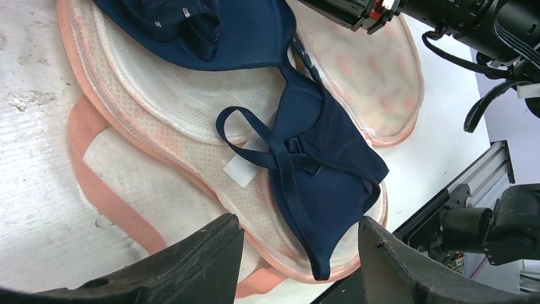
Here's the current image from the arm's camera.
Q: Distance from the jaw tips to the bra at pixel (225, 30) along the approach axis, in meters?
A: 0.158 m forward.
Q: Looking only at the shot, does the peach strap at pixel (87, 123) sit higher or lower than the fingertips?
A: In the shot, the peach strap at pixel (87, 123) appears higher than the fingertips.
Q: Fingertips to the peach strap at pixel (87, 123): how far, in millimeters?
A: Around 154 mm, I'd say.
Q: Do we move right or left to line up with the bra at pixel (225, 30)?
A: left
